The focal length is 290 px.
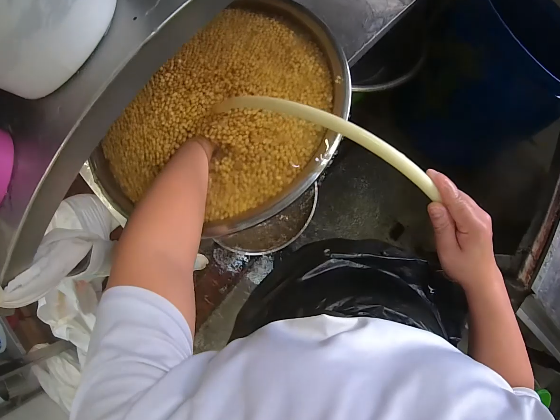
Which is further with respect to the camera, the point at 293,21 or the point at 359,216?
the point at 359,216

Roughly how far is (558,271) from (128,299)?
3.306ft

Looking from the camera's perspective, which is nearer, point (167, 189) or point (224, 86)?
point (167, 189)

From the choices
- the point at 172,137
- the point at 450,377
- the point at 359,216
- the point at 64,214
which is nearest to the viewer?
the point at 450,377

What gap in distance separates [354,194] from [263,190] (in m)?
1.022

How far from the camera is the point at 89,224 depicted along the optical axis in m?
1.113

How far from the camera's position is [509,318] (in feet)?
0.912

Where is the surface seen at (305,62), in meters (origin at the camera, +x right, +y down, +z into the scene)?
(0.044, -0.266, 0.479)

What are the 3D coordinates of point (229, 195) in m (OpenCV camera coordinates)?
(-0.082, -0.023, 0.470)

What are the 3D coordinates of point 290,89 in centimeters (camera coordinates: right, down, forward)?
(1.6, -20.7, 47.4)

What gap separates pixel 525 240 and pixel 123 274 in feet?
3.017

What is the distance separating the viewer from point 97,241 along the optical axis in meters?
0.392

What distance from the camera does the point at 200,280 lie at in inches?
52.66

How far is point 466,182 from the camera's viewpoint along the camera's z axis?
110.5 cm

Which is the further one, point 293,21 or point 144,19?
point 293,21

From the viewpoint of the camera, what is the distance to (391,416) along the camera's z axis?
16.1 cm

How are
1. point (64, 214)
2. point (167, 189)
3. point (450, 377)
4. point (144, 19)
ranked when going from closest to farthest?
point (144, 19) → point (450, 377) → point (167, 189) → point (64, 214)

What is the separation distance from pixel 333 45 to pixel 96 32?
405 millimetres

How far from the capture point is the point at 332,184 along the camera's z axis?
4.712 feet

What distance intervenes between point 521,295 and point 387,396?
676mm

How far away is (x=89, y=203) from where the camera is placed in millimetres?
1203

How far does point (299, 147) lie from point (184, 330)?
0.328 meters

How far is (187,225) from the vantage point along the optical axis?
0.350 m
